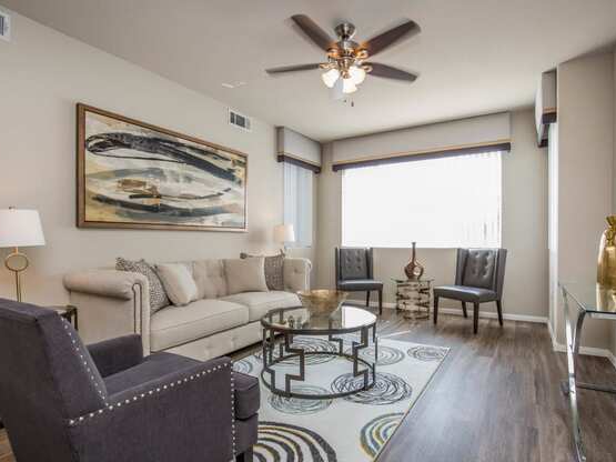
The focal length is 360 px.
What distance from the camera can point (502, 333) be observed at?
385 cm

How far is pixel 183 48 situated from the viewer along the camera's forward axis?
3.10 m

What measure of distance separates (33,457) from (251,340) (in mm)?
2167

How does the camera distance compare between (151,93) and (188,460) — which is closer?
(188,460)

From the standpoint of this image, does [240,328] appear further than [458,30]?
Yes

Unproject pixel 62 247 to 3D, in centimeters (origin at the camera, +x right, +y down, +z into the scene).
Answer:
(-193, 13, 291)

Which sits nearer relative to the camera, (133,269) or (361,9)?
(361,9)

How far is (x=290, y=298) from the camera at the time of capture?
12.6 ft

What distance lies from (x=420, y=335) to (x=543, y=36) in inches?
117

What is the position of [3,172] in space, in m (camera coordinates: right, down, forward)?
(-2.11, -0.41, 2.60)

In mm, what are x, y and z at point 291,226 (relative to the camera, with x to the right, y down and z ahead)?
(-219, -68, 4870)

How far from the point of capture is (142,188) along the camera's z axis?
345cm

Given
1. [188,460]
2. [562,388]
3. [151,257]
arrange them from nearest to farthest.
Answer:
[188,460], [562,388], [151,257]

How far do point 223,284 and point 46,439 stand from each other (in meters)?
2.72

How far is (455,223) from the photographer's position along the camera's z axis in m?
4.92

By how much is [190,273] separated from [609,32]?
4125mm

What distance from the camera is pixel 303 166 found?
5.66 m

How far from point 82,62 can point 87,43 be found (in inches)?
6.6

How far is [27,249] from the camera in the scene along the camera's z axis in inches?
107

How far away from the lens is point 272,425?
2.02 m

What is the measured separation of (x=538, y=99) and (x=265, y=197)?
3432 mm

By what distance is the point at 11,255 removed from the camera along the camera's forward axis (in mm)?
2466

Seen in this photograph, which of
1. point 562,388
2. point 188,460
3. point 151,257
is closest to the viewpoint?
point 188,460
